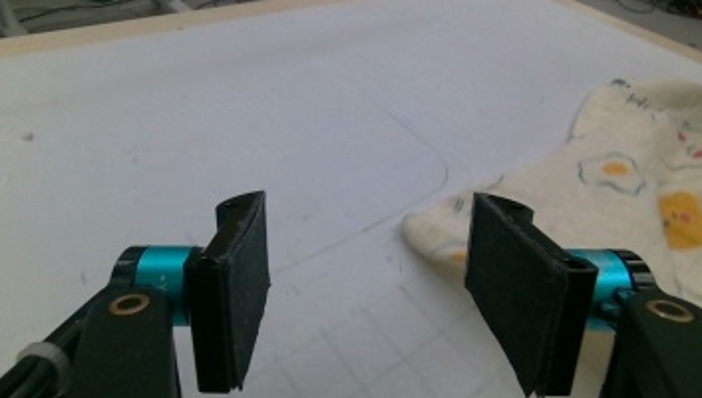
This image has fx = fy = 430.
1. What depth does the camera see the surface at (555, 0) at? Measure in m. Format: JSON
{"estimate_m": 0.498}
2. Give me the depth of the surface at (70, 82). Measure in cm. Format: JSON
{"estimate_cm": 25.3}
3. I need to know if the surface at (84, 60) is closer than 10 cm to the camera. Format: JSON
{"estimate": false}
